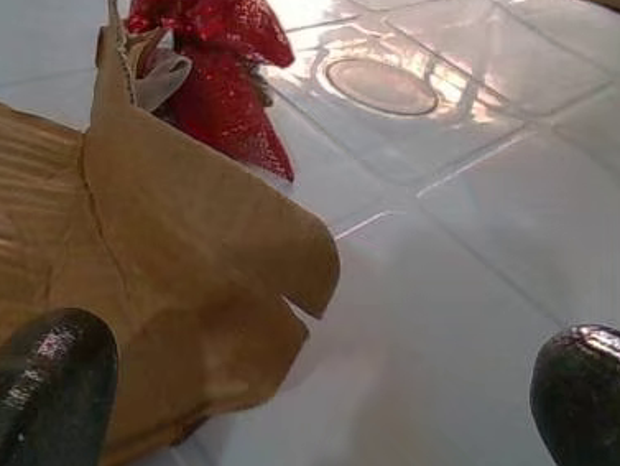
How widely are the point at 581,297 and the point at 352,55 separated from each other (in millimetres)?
174

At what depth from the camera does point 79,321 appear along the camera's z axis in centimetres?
9.1

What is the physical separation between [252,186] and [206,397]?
0.045 metres

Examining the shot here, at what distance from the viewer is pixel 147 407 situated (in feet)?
0.430

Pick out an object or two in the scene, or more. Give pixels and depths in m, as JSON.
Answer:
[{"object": "cardboard scrap", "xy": [79, 242], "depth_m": 0.163}]

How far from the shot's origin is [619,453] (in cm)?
8.0

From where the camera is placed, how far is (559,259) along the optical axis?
22.6cm

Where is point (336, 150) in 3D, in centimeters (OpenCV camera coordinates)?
(0.9, -3.0, 25.0)

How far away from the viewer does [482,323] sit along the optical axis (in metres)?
0.189

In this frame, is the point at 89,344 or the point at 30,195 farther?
the point at 30,195

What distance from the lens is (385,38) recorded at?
36.2cm

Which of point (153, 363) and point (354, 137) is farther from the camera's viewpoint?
point (354, 137)

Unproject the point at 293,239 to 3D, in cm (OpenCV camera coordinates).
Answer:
(-0.3, 0.1, 12.6)

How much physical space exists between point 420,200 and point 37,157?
125 millimetres

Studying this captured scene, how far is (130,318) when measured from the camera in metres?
0.145

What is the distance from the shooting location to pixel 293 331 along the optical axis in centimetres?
13.3

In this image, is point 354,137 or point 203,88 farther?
point 354,137

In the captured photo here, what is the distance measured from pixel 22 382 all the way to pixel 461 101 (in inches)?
10.87
